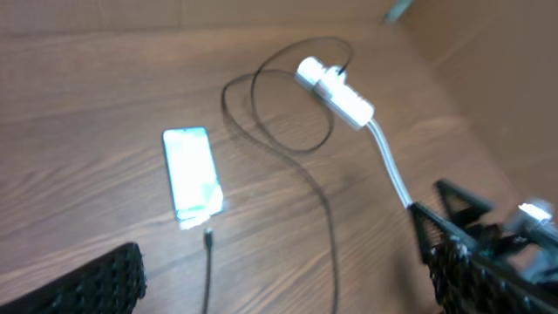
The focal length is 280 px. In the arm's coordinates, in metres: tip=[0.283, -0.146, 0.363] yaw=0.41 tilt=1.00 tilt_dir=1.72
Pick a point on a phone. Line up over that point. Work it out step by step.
Phone: at (196, 191)
Where the gripper would land: (179, 296)
Offset right in the image ≈ 0.001 m
Offset up in the image ≈ 0.156 m
Image right, in the arm's axes = (cos(yaw), sin(yaw)) = (cos(0.41), sin(0.41)) = (0.917, 0.399)
Image up, in the arm's axes = (-sin(yaw), cos(yaw)) = (-0.399, 0.917)
Move = offset right × image right + offset up × image up = 0.001 × (0.917, 0.399) + 0.156 × (-0.399, 0.917) = (-0.061, 0.143) m
Target = tip + move = (0.283, -0.146) + (-0.061, 0.143) = (0.222, -0.003) m
Length of the move = √((-0.061)² + 0.143²) = 0.155 m
Lined up already (within 0.02 m)? 0.155 ≥ 0.02, so no
